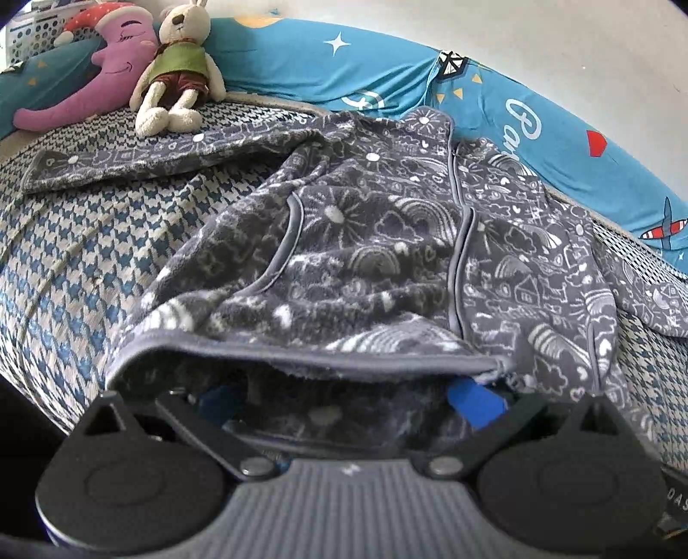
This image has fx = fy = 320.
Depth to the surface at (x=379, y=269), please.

0.217 m

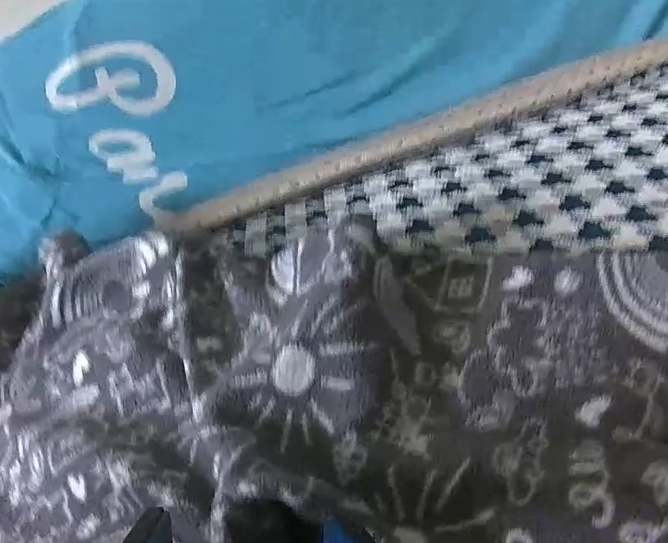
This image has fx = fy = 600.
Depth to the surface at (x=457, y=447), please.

0.190 m

